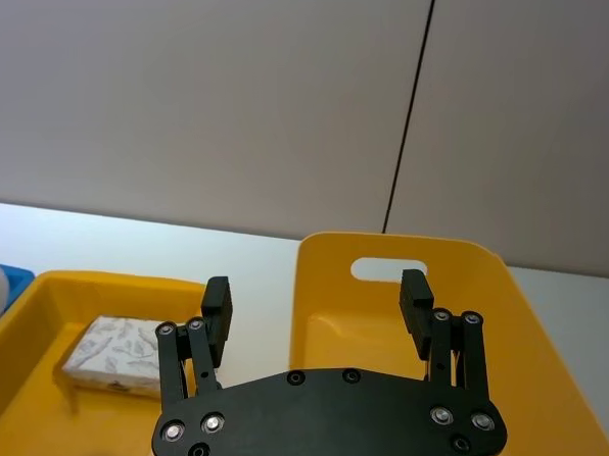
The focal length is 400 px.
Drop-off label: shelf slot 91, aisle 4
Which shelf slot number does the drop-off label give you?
The label gives shelf slot 91.
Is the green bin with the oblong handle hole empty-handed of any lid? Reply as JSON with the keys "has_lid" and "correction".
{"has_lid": false, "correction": "The bin with the oblong handle hole is yellow-orange, not green."}
In three-dimensional space, how far apart are the whitish wrapped bar at pixel (110, 350) and the spot at pixel (167, 9)? Roughly is fine. Tell me briefly.
Approximately 13in.
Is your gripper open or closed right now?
My gripper is open, with its two fingers spread wide apart.
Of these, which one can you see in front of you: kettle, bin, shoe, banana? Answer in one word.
Bin
How far is the spot at pixel (488, 37) from me, looking through this camera? Roughly is fine. Answer in a sentence.
It's about 15in away.
Say the depth of the spot at pixel (145, 8). Roughly is fine. Tell me briefly.
Close to 16in.
Depth ordering question: the spot at pixel (167, 9) in front of the whitish wrapped bar at pixel (110, 350) relative to the camera? Return a boolean.
false
